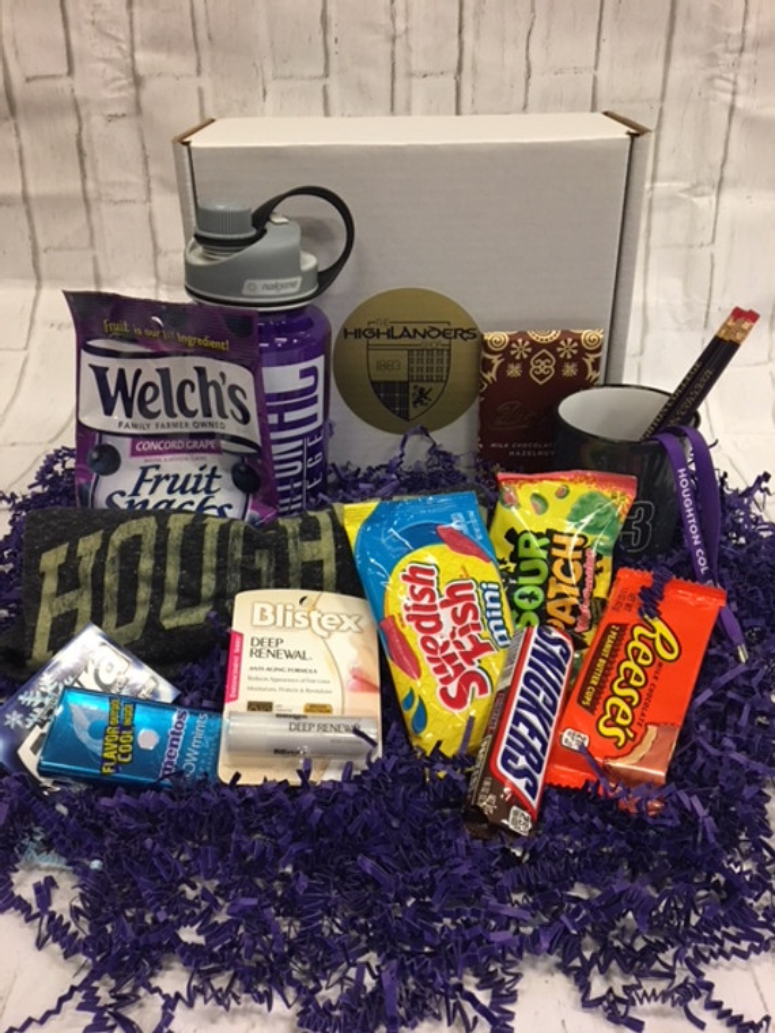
Prompt: Not the length, the width: how wide is the purple lanyard?
Response: Probably around 2.3 centimetres.

Prompt: The purple water bottle width?
Response: About 8.1 centimetres, judging by the image.

Prompt: Does the orange candy wrapper at (x=634, y=683) stretch wider than 3 centimetres? Write 1 for yes and 0 for no.
Response: 1

Prompt: what is distance between the swedish fish bag at (x=434, y=612) and the white cardboard box at (x=443, y=243)
Response: I get 26.5 centimetres.

Prompt: What's the end-to-end length of the orange candy wrapper at (x=634, y=683)?
Response: Roughly 12.3 centimetres.

